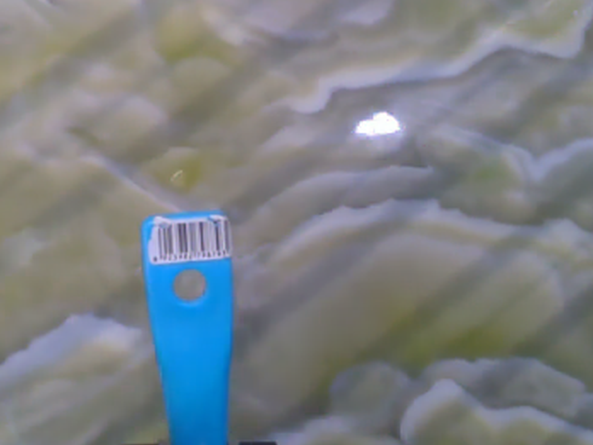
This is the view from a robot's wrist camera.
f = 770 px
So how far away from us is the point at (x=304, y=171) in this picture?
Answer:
30.2 cm or so.
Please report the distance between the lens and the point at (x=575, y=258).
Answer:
I'd say 33.6 cm.
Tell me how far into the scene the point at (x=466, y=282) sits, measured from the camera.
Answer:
The camera is 32.2 cm from the point at (x=466, y=282).
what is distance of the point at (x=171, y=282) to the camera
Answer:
That's 14.7 cm.
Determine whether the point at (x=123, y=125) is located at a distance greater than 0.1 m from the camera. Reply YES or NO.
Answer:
YES.
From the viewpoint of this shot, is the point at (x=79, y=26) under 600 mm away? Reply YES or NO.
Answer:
YES.
